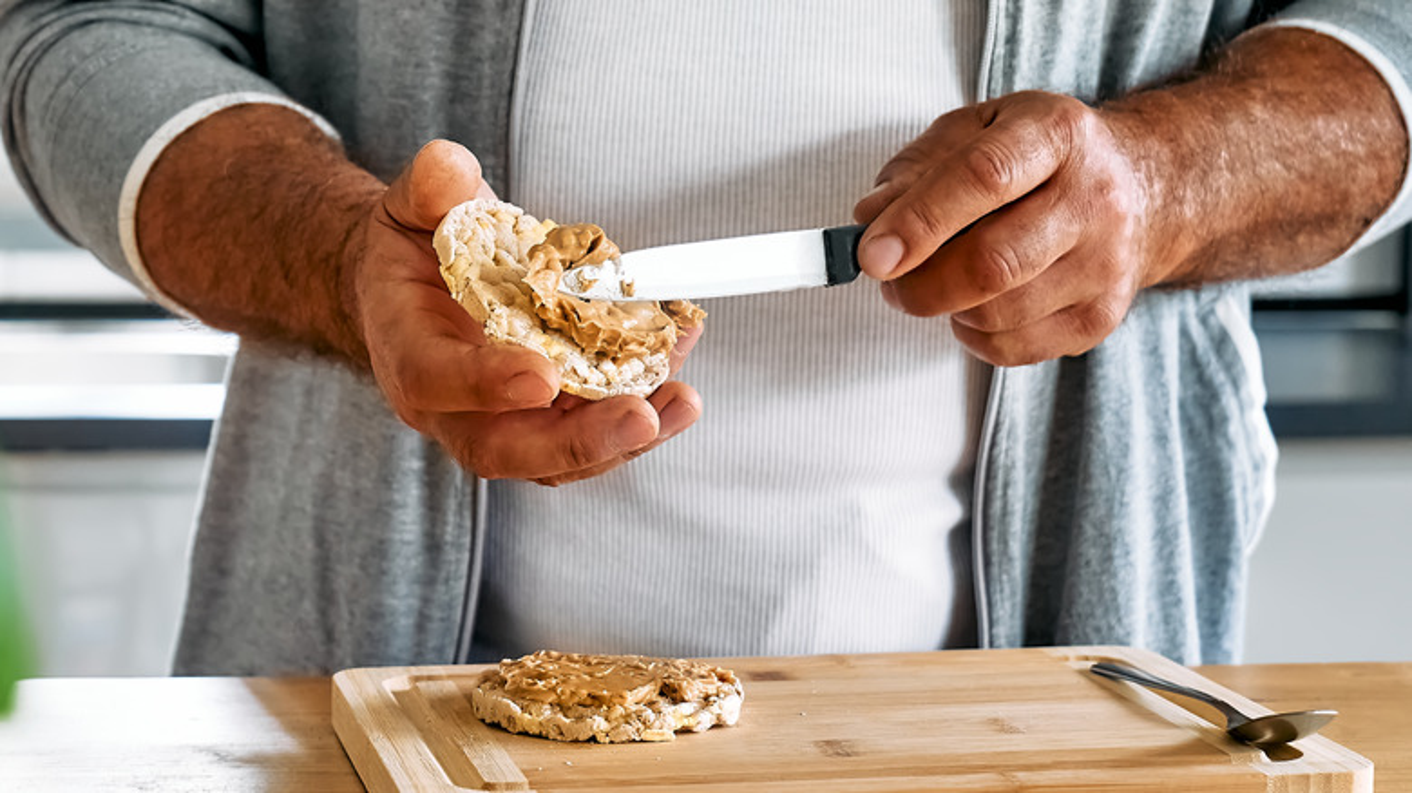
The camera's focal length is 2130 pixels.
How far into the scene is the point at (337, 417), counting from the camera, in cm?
96.2 cm.
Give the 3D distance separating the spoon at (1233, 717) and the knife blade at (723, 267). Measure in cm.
25.0 cm.
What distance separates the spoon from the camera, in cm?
78.3 cm.
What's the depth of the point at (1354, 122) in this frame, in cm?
92.7 cm.
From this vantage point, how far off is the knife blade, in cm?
77.9 cm.
